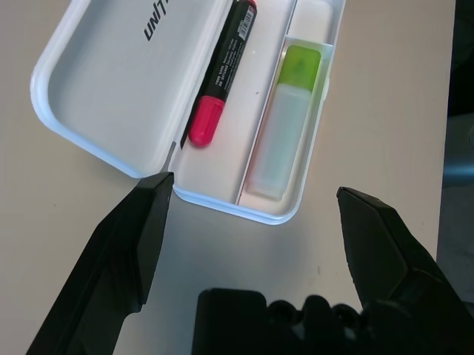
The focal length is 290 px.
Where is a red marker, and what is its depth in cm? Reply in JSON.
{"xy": [234, 37], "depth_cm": 21.5}
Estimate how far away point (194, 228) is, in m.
0.189
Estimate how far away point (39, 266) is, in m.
0.184
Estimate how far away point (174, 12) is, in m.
0.185
